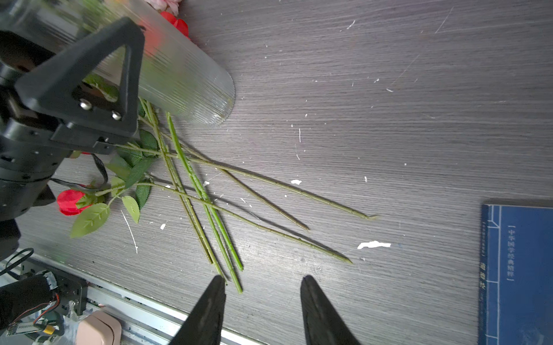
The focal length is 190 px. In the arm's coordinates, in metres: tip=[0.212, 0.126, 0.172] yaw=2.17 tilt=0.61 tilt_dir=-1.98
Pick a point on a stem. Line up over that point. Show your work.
Stem: at (296, 240)
Where the gripper would land: (308, 221)
Offset right in the image ≈ -0.013 m
Offset up in the image ≈ -0.021 m
Image right, in the arm's axes = (cos(yaw), sin(yaw)) = (cos(2.17), sin(2.17)) = (-0.564, 0.826)
Image up, in the arm's axes = (-sin(yaw), cos(yaw)) = (-0.826, -0.564)
Move = offset right × image right + offset up × image up = -0.013 × (-0.564, 0.826) + (-0.021) × (-0.826, -0.564) = (0.025, 0.001) m
New position = tip + move = (0.212, 0.126) + (0.025, 0.001) = (0.237, 0.127) m
Distance to move = √(0.025² + 0.001²) = 0.025 m
Lined up before the move (within 0.02 m)? 0.025 ≥ 0.02, so no
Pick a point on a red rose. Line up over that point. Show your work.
Red rose: at (68, 198)
Where the gripper would land: (308, 221)
Offset right in the image ≈ -0.383 m
Offset up in the image ≈ 0.026 m
Image right, in the arm's axes = (cos(yaw), sin(yaw)) = (cos(2.17), sin(2.17)) = (-0.564, 0.826)
Image up, in the arm's axes = (-sin(yaw), cos(yaw)) = (-0.826, -0.564)
Move = offset right × image right + offset up × image up = -0.383 × (-0.564, 0.826) + 0.026 × (-0.826, -0.564) = (0.195, -0.331) m
New position = tip + move = (0.212, 0.126) + (0.195, -0.331) = (0.407, -0.205) m
Distance to move = √(0.195² + (-0.331)²) = 0.384 m
Lined up before the move (within 0.02 m)? 0.384 ≥ 0.02, so no
